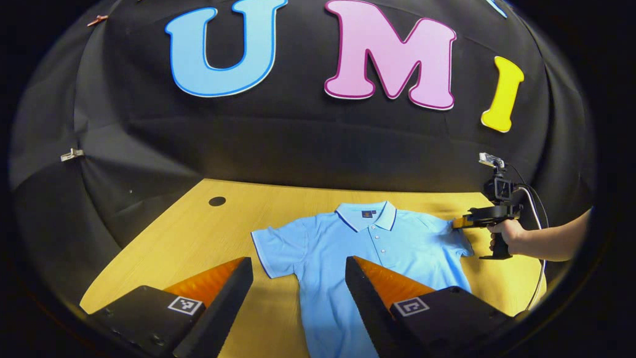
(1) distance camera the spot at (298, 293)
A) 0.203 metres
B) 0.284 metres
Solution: B
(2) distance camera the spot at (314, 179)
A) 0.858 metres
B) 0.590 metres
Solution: B
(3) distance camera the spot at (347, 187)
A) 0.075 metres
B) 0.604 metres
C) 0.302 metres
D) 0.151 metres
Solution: B
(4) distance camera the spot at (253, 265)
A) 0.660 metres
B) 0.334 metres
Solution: B
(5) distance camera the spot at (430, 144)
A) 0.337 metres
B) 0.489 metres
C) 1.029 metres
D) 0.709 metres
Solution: B
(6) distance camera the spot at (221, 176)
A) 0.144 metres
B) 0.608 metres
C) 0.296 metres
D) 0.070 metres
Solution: B
